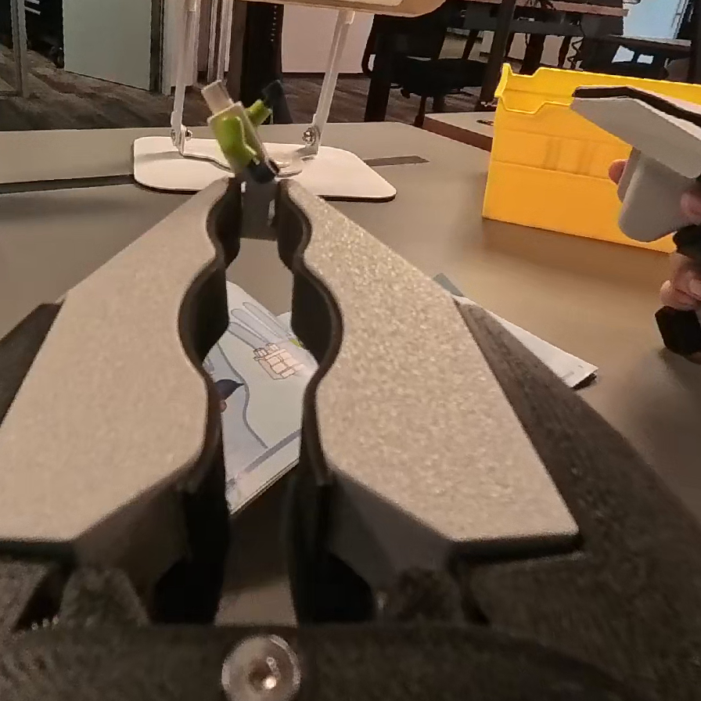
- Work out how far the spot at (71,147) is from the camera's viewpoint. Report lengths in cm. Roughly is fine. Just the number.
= 53
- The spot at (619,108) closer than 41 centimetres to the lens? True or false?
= true
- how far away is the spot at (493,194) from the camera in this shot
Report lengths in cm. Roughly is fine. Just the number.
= 52
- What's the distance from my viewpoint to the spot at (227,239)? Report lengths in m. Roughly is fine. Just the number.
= 0.11
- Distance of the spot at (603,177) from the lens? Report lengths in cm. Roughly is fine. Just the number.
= 49
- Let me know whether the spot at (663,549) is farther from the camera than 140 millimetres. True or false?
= false
